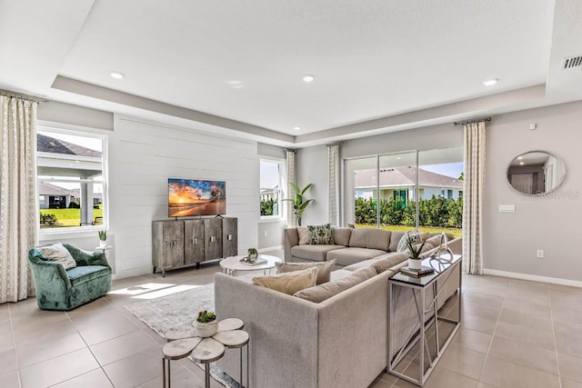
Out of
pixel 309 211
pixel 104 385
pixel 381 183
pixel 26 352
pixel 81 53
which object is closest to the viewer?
pixel 104 385

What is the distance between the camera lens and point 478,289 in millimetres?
4141

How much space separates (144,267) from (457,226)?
5.90 metres

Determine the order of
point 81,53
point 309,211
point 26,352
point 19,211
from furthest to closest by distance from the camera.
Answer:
point 309,211, point 19,211, point 81,53, point 26,352

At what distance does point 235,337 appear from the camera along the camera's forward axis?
161 centimetres

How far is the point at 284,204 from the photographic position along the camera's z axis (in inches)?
305

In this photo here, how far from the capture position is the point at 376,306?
78.2 inches

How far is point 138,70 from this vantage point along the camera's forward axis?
3486 millimetres

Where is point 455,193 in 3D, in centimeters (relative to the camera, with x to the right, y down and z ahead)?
(316, -2, 547)

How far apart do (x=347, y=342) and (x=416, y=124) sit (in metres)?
4.83

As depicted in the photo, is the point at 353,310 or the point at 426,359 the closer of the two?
the point at 353,310

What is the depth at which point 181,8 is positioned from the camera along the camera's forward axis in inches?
93.2

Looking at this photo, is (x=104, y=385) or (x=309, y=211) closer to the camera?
(x=104, y=385)

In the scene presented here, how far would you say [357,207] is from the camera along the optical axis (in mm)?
6930

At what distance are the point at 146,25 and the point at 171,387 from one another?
118 inches

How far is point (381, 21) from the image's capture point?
8.32ft

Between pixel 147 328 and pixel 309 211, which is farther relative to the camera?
pixel 309 211

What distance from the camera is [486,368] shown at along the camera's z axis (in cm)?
225

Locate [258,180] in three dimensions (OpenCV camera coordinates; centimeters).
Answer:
(-80, -34, 701)

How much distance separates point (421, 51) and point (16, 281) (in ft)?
18.8

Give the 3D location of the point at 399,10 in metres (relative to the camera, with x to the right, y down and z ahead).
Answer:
(0.91, -1.54, 2.38)

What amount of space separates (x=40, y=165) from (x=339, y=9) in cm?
463

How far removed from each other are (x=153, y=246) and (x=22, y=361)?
280 cm
